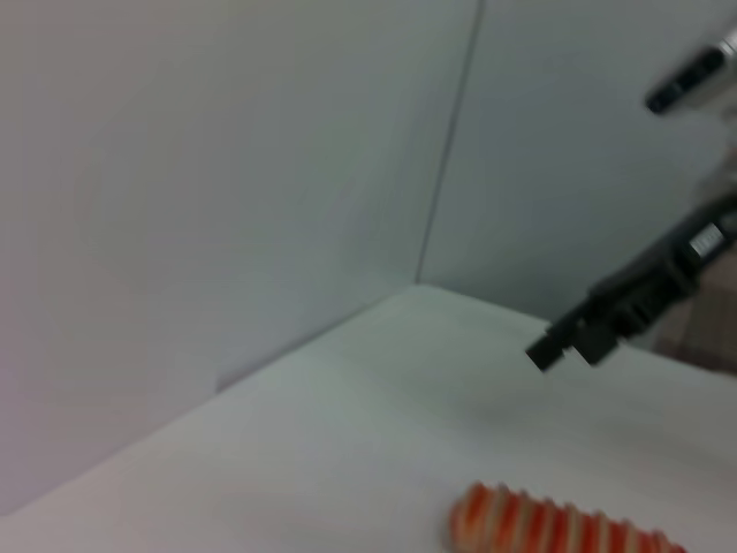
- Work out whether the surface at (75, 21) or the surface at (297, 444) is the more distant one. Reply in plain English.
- Between the surface at (75, 21) and the surface at (297, 444), the more distant from the lens is the surface at (297, 444).
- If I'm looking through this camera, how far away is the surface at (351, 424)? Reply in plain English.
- Relative to the camera, the surface at (351, 424) sits at a depth of 53.2 cm.
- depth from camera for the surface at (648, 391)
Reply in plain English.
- The surface at (648, 391) appears at a camera distance of 65.6 cm.
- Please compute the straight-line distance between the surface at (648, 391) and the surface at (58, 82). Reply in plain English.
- Going straight from the surface at (648, 391) to the surface at (58, 82) covers 55.7 cm.
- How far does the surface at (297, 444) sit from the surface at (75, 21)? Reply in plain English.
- Measured point to point, the surface at (75, 21) and the surface at (297, 444) are 30.5 cm apart.
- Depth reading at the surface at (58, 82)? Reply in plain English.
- In camera coordinates, the surface at (58, 82) has a depth of 33.2 cm.
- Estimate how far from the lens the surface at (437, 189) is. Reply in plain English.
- Seen from the camera, the surface at (437, 189) lies at a depth of 78.8 cm.
